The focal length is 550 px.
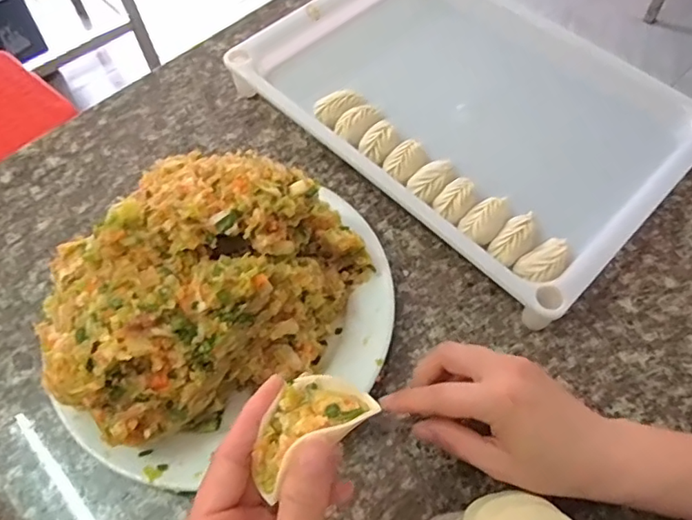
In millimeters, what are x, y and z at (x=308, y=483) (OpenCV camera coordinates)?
(-15, 95, 239)

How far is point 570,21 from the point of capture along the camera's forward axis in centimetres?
185.1

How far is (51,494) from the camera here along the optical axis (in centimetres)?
38.4

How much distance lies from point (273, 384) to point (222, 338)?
0.078 meters

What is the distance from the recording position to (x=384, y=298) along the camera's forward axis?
0.413 metres

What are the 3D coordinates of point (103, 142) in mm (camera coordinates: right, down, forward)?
(-228, -111, 532)

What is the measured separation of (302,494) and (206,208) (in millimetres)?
184

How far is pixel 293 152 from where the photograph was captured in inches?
20.48

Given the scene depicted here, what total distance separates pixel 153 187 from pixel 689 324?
1.340 ft

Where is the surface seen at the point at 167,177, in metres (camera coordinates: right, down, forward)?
(-0.120, -0.056, 0.379)

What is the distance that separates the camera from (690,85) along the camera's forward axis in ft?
5.386

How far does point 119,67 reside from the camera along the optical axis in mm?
1696

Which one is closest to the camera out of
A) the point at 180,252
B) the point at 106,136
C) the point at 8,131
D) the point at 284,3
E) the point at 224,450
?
the point at 224,450

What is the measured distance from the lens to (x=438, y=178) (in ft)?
1.446

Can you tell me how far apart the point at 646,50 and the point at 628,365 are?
1.656 m

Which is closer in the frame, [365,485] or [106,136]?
[365,485]

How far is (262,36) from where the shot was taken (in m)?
0.531

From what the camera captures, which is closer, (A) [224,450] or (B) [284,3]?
(A) [224,450]

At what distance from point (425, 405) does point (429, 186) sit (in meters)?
0.180

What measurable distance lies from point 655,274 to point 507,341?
139 mm

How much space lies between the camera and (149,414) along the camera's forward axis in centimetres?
34.7

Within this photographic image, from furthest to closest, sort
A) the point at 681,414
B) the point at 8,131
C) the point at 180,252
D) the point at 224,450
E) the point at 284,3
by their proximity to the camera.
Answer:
the point at 8,131 → the point at 284,3 → the point at 681,414 → the point at 180,252 → the point at 224,450

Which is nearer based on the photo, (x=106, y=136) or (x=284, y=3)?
(x=106, y=136)
